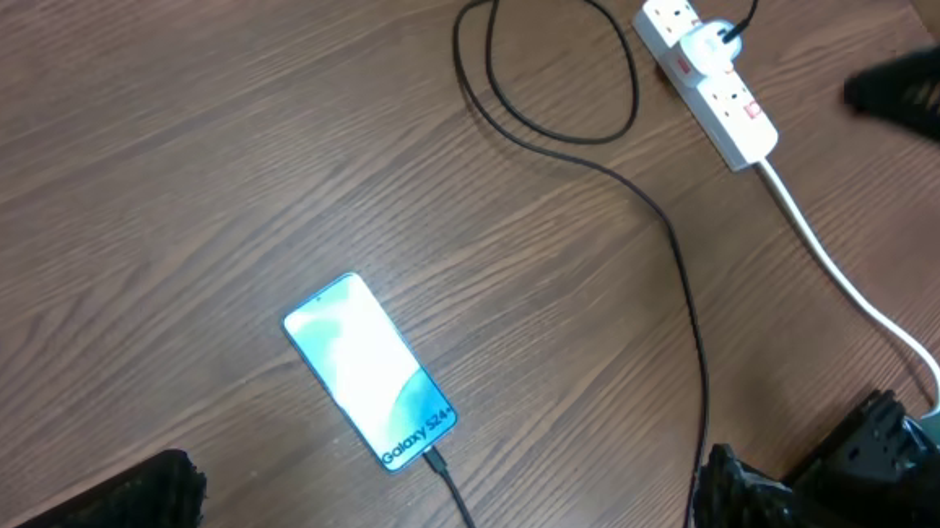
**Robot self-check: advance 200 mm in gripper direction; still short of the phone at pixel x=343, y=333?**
Yes.

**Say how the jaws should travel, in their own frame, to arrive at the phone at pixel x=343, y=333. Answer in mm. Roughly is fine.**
Left 93 mm, down 153 mm, forward 311 mm.

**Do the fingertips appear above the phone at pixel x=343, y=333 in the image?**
No.

